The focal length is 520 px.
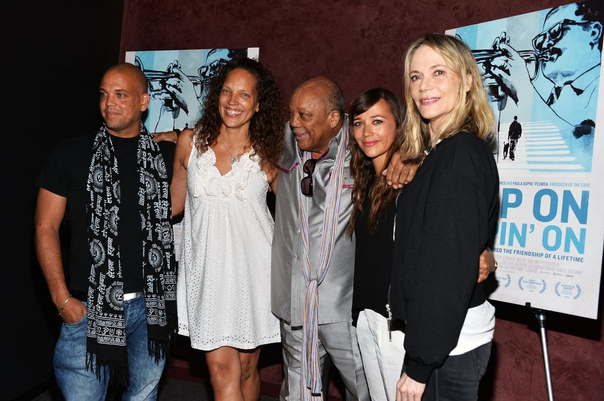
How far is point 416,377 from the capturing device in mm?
1474

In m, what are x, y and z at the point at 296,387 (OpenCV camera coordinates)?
(-0.03, 0.99, 2.72)

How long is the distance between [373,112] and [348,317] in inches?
39.3

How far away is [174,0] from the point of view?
158 inches

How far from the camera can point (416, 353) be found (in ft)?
4.67

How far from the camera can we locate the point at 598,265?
2.29 metres

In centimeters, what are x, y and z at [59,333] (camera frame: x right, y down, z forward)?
(-166, 91, 355)

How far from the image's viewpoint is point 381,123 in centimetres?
232

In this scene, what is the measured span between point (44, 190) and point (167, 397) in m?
2.01

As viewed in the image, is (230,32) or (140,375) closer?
(140,375)

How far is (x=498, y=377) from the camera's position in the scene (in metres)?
3.15

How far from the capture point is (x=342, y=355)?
256 centimetres

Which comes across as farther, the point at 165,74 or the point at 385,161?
the point at 165,74

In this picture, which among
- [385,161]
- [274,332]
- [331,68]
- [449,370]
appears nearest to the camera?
[449,370]

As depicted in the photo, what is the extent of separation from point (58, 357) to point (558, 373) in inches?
103

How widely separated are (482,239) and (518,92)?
4.98 ft

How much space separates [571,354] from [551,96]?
1.43 metres

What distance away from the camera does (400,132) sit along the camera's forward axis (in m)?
2.12

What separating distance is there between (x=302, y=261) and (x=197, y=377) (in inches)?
78.2

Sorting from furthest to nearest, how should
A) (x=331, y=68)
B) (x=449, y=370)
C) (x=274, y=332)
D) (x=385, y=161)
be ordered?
(x=331, y=68)
(x=274, y=332)
(x=385, y=161)
(x=449, y=370)

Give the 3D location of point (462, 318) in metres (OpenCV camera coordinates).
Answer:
(0.44, 0.32, 1.41)

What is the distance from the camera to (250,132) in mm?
2744

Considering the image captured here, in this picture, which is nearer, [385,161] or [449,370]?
[449,370]
